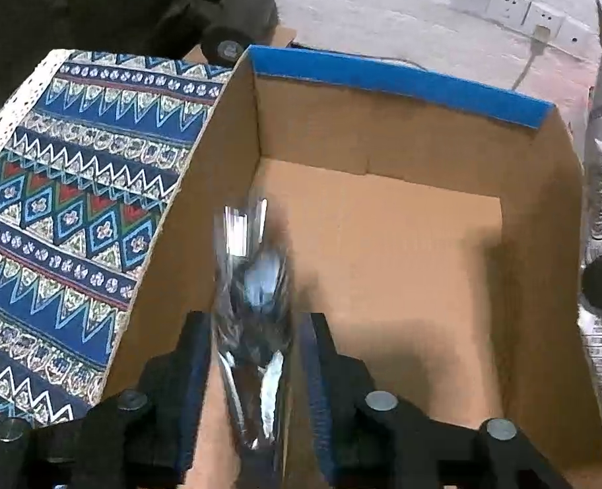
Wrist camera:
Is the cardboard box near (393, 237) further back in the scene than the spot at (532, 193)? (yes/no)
Yes.
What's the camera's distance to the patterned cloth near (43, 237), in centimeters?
It's roughly 29 centimeters from the lens.
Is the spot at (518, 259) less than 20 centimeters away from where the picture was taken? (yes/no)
No.
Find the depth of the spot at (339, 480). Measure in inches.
Close to 3 inches.
